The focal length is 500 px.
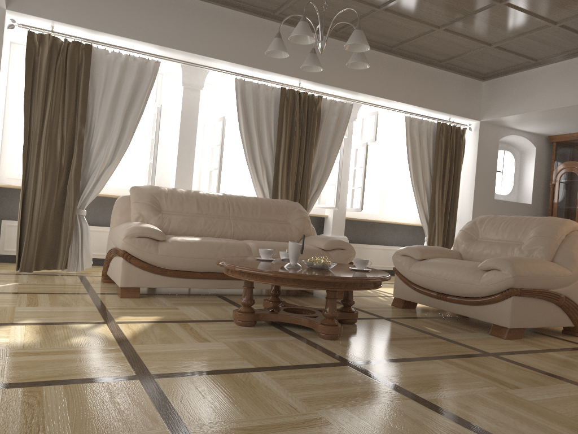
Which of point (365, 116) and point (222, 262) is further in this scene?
point (365, 116)

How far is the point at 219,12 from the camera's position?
523 centimetres

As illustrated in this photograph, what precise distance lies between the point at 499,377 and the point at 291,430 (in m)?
1.34

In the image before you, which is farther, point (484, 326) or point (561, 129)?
point (561, 129)

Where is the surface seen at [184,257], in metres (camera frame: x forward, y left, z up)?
(3.90, 0.81, -0.32)

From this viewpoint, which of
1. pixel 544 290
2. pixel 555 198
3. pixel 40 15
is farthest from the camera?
pixel 555 198

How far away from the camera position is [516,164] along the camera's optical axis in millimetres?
7702

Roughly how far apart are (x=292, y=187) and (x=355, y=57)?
254cm

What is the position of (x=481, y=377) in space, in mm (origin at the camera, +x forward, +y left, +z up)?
(2444, -941, -784)

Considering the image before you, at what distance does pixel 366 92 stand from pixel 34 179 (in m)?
3.80

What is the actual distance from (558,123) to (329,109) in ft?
10.5

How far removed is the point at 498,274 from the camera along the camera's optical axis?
137 inches

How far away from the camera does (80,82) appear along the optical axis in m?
4.78

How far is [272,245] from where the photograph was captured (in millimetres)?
4331

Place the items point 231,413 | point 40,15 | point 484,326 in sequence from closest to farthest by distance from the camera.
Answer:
point 231,413 < point 484,326 < point 40,15

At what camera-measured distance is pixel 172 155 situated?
235 inches

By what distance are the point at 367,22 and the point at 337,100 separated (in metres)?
1.26

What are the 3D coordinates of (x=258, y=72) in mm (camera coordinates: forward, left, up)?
(5571, 342, 1611)

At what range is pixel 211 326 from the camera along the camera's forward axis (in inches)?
120

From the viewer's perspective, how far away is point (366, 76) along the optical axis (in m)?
6.10

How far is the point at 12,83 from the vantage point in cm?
528

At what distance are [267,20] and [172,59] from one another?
1153 millimetres

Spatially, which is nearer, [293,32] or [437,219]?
[293,32]
